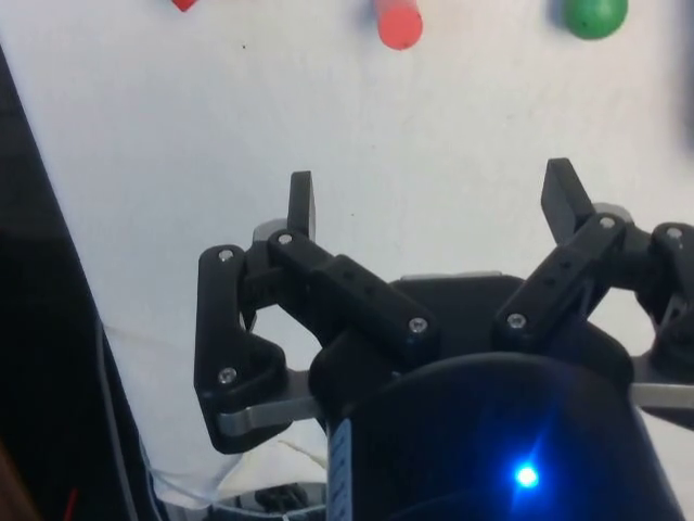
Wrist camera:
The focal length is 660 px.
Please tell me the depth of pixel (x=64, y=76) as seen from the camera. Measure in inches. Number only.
19.8
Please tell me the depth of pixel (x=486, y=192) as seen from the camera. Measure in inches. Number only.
22.8
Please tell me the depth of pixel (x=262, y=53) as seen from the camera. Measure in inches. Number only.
19.4
